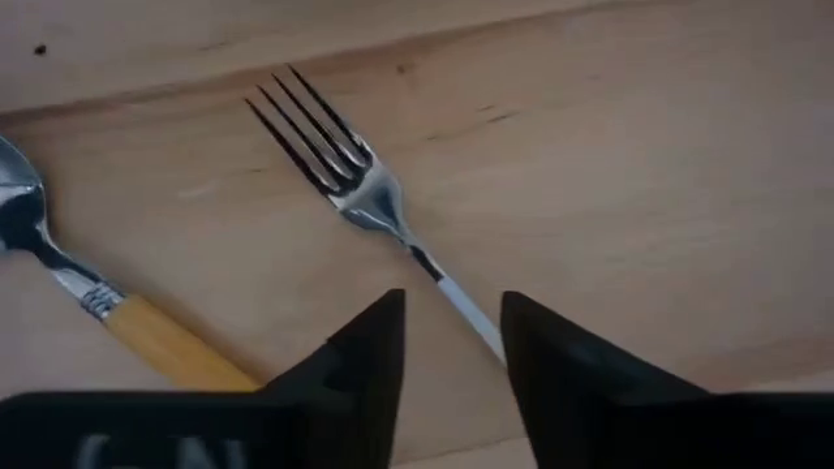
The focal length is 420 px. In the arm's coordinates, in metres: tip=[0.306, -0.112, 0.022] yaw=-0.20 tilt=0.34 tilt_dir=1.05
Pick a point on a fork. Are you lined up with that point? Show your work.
Fork: pixel (372, 207)
Where the gripper would land: (437, 290)
Offset right in the picture ≈ -0.023 m
Offset up in the picture ≈ 0.028 m
Picture right, in the arm's axes = (cos(yaw), sin(yaw)) = (cos(-0.20), sin(-0.20)) = (0.980, -0.199)
Picture up, in the arm's axes = (-sin(yaw), cos(yaw)) = (0.199, 0.980)
Move = offset right * picture right + offset up * picture up = -0.023 * (0.980, -0.199) + 0.028 * (0.199, 0.980) = (-0.017, 0.032) m
New position = tip + move = (0.306, -0.112) + (-0.017, 0.032) = (0.289, -0.080) m
Distance to move = sqrt((-0.017)^2 + 0.032^2) = 0.036 m
Lined up (within 0.02 m)? 0.036 >= 0.02, so no
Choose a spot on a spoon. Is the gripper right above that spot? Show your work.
Spoon: pixel (78, 282)
Where the gripper would land: (437, 290)
Offset right in the picture ≈ -0.118 m
Offset up in the picture ≈ 0.005 m
Picture right, in the arm's axes = (cos(yaw), sin(yaw)) = (cos(-0.20), sin(-0.20)) = (0.980, -0.199)
Picture up, in the arm's axes = (-sin(yaw), cos(yaw)) = (0.199, 0.980)
Move = offset right * picture right + offset up * picture up = -0.118 * (0.980, -0.199) + 0.005 * (0.199, 0.980) = (-0.115, 0.028) m
New position = tip + move = (0.306, -0.112) + (-0.115, 0.028) = (0.191, -0.084) m
Distance to move = sqrt((-0.115)^2 + 0.028^2) = 0.118 m
Lined up (within 0.02 m)? 0.118 >= 0.02, so no
